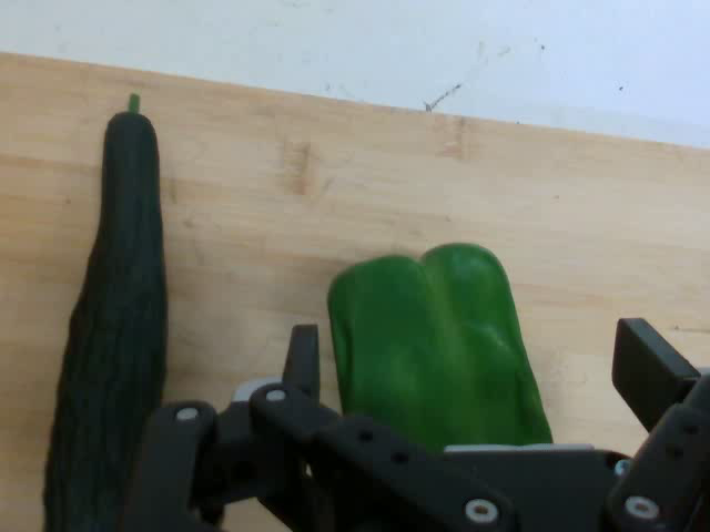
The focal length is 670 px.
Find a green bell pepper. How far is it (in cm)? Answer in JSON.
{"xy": [438, 344], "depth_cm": 20.6}
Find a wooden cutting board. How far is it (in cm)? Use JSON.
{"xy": [334, 211], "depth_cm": 27.3}
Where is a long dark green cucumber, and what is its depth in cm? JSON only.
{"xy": [111, 331], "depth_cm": 23.1}
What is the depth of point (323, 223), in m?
0.271
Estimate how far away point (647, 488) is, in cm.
9.7
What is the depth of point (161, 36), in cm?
29.2
